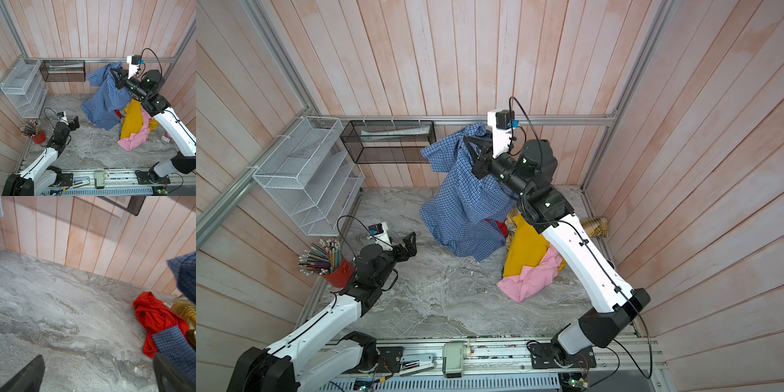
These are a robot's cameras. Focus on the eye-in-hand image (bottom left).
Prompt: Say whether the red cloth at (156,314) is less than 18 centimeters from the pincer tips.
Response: no

